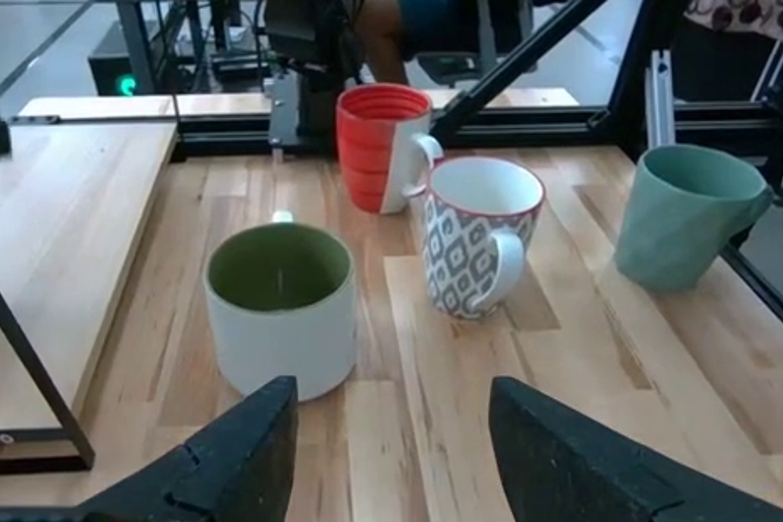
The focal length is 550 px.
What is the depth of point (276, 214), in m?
0.54
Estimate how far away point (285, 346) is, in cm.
32.9
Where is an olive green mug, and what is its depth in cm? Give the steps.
Pixel: (697, 174)
Edges: (675, 289), (713, 150)
Span in the image = √((713 − 675)² + (289 − 150)²) = 144 px
Physical span ≈ 11.5 cm
Distance = focal length × physical span / span in the image = 550 × 11.5 / 144 = 43.9 cm
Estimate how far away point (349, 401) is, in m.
0.38
